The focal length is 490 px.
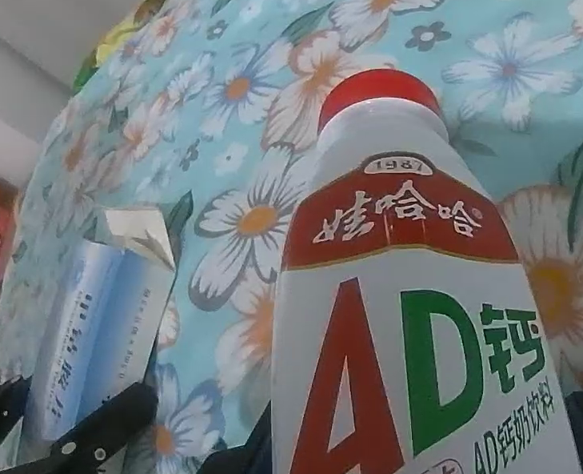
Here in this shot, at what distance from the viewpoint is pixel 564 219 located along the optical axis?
12.4cm

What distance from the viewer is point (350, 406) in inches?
3.17

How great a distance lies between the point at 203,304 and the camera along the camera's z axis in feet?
0.69

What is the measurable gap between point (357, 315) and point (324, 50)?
7.12 inches

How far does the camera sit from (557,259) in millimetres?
121

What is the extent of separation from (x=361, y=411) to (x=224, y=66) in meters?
0.26

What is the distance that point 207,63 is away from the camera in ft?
1.05

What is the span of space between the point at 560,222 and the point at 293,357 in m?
0.09

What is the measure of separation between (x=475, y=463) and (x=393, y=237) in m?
0.04

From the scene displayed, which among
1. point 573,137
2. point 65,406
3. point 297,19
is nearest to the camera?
point 573,137

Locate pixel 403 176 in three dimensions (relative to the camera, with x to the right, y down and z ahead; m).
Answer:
(0.024, -0.013, 0.106)

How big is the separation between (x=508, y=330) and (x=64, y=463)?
165 millimetres

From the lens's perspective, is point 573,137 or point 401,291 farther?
point 573,137

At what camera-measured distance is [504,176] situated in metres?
0.14

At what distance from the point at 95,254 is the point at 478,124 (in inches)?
6.90

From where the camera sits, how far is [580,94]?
0.14 m

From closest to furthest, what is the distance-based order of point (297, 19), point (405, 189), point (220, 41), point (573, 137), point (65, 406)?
point (405, 189) → point (573, 137) → point (65, 406) → point (297, 19) → point (220, 41)

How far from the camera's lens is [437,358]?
0.261ft

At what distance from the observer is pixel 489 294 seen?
8.7 cm

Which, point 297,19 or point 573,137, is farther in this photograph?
point 297,19

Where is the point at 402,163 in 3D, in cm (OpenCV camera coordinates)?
(2.5, -1.7, 11.0)

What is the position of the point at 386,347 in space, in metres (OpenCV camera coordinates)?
(0.016, 0.019, 0.083)

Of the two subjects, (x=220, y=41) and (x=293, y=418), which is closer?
(x=293, y=418)
